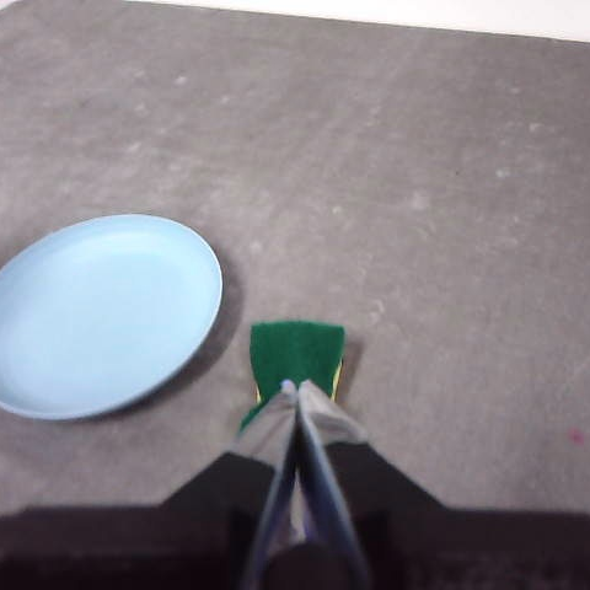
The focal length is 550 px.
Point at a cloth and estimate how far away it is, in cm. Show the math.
Pixel: (296, 353)
Opposite edges: (254, 374), (338, 383)
Size in pixels = sqrt((338 - 254)^2 + (383 - 374)^2) = 84 px
Real size: about 5.9 cm
Depth = focal length * real size / size in pixels = 550 * 5.9 / 84 = 38.6 cm
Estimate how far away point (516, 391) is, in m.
0.377
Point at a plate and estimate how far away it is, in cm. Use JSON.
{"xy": [92, 314], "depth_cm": 45.0}
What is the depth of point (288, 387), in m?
0.131
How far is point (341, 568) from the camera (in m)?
0.081
